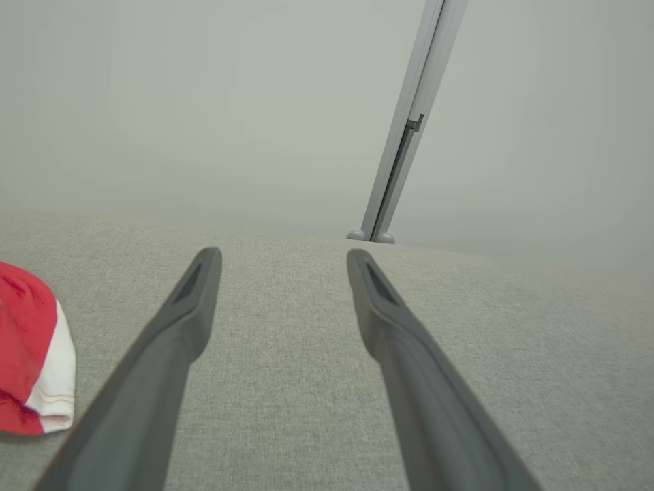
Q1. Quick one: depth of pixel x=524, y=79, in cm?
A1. 64 centimeters

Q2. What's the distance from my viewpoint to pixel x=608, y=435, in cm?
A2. 25 centimeters

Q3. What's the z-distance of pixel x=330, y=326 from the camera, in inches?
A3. 11 inches

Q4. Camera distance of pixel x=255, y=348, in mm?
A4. 247 millimeters

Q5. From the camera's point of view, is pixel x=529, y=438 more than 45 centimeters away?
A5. No

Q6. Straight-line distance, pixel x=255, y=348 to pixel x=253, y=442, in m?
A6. 0.07 meters

